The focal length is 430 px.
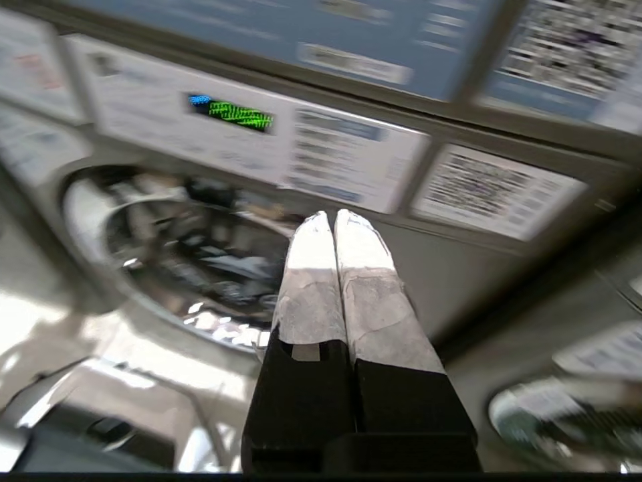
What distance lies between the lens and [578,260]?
44.9 cm

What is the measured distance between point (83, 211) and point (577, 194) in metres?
0.586

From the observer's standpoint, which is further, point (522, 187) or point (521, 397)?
point (521, 397)

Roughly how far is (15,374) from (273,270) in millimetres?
923

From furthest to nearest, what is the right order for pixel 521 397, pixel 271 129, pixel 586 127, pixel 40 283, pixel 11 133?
pixel 40 283, pixel 521 397, pixel 11 133, pixel 271 129, pixel 586 127

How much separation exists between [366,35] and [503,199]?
0.604 ft

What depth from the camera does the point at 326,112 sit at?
1.031ft

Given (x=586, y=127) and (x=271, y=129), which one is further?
(x=271, y=129)

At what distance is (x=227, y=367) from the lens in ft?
3.748

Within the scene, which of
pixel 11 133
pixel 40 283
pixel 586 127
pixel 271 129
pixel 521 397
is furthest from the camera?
pixel 40 283

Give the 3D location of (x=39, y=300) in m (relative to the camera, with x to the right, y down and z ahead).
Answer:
(-0.786, 0.167, 1.171)

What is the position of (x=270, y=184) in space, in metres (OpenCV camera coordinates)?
(-0.047, -0.053, 0.406)

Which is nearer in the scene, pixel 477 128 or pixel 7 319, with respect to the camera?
pixel 477 128

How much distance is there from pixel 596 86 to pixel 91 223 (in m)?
0.614

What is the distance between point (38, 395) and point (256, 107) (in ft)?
3.496

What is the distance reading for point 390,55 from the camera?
0.265 meters

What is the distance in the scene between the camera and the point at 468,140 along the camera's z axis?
12.38 inches

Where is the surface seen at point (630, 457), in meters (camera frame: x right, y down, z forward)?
(0.504, 0.353, 0.732)

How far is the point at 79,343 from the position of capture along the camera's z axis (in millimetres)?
1144

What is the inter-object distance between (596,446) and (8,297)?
1411 millimetres

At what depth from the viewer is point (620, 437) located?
2.221 feet

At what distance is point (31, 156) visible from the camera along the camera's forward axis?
1.648 feet

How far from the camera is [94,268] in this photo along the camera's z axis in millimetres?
791
